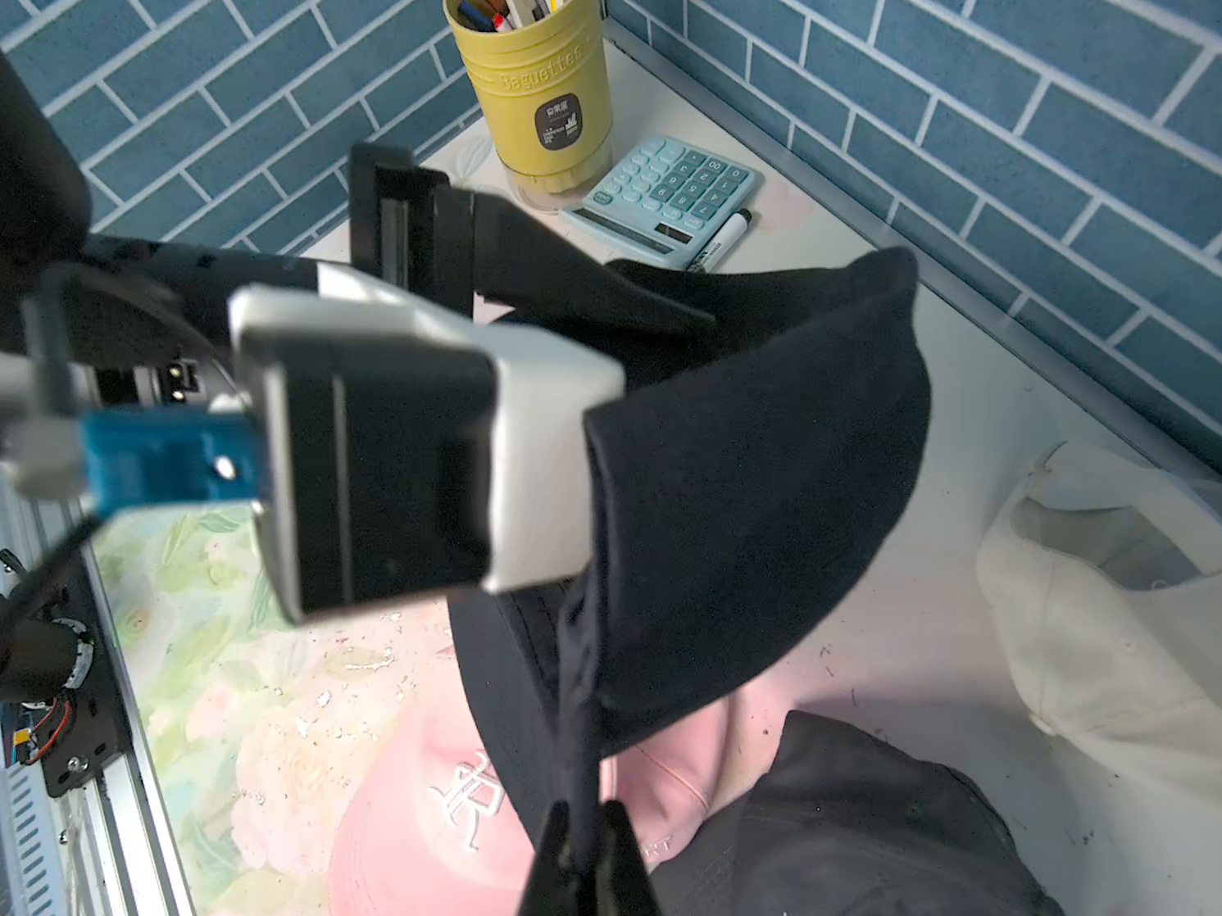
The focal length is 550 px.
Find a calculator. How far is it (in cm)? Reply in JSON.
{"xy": [665, 199], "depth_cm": 49.1}
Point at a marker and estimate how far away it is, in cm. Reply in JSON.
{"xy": [724, 237], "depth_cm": 47.3}
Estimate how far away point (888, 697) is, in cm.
35.7
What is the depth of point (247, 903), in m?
0.399
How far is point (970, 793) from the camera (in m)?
0.267
